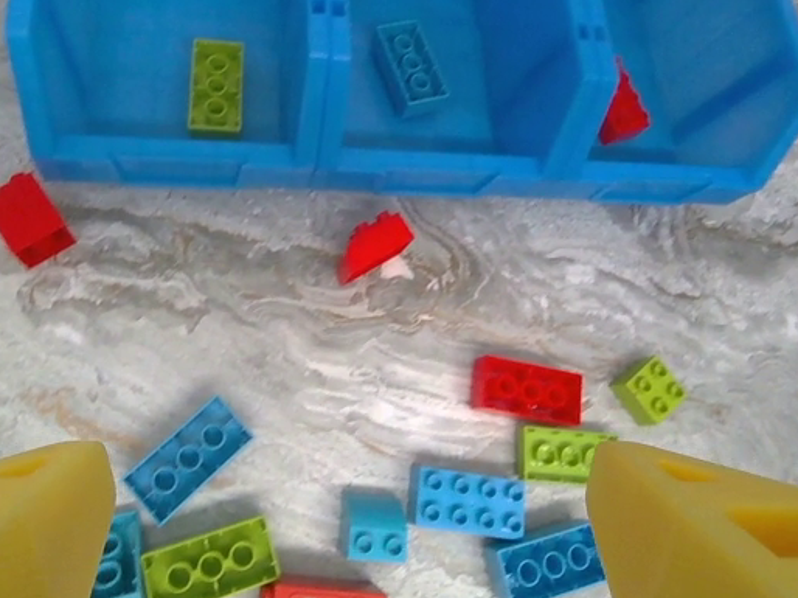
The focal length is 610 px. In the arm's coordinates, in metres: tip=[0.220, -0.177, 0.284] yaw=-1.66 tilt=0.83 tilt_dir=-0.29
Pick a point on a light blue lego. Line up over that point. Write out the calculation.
Light blue lego: pixel (215, 435)
Going straight down, the gripper lands at: (243, 476)
Error right in the image ≈ -0.018 m
Error up in the image ≈ 0.020 m
Image right, in the arm's axes = (cos(yaw), sin(yaw)) = (cos(-1.66), sin(-1.66)) = (-0.089, -0.996)
Image up, in the arm's axes = (-sin(yaw), cos(yaw)) = (0.996, -0.089)
Move = error right × image right + error up × image up = -0.018 × (-0.089, -0.996) + 0.020 × (0.996, -0.089) = (0.022, 0.016) m
Target = tip + move = (0.220, -0.177) + (0.022, 0.016) = (0.242, -0.161) m
Length of the move = √(0.022² + 0.016²) = 0.027 m
Already lined up (within 0.02 m)? 0.027 ≥ 0.02, so no
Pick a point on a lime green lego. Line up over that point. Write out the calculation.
Lime green lego: pixel (649, 392)
Going straight down, the gripper lands at: (243, 476)
Error right in the image ≈ 0.246 m
Error up in the image ≈ 0.051 m
Image right, in the arm's axes = (cos(yaw), sin(yaw)) = (cos(-1.66), sin(-1.66)) = (-0.089, -0.996)
Image up, in the arm's axes = (-sin(yaw), cos(yaw)) = (0.996, -0.089)
Move = error right × image right + error up × image up = 0.246 × (-0.089, -0.996) + 0.051 × (0.996, -0.089) = (0.029, -0.250) m
Target = tip + move = (0.220, -0.177) + (0.029, -0.250) = (0.249, -0.427) m
Length of the move = √(0.029² + (-0.250)²) = 0.252 m
Already lined up (within 0.02 m)? 0.252 ≥ 0.02, so no
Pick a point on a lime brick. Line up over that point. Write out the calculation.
Lime brick: pixel (553, 454)
Going straight down, the gripper lands at: (243, 476)
Error right in the image ≈ 0.183 m
Error up in the image ≈ 0.014 m
Image right, in the arm's axes = (cos(yaw), sin(yaw)) = (cos(-1.66), sin(-1.66)) = (-0.089, -0.996)
Image up, in the arm's axes = (-sin(yaw), cos(yaw)) = (0.996, -0.089)
Move = error right × image right + error up × image up = 0.183 × (-0.089, -0.996) + 0.014 × (0.996, -0.089) = (-0.002, -0.184) m
Target = tip + move = (0.220, -0.177) + (-0.002, -0.184) = (0.218, -0.361) m
Length of the move = √((-0.002)² + (-0.184)²) = 0.184 m
Already lined up (within 0.02 m)? 0.184 ≥ 0.02, so no
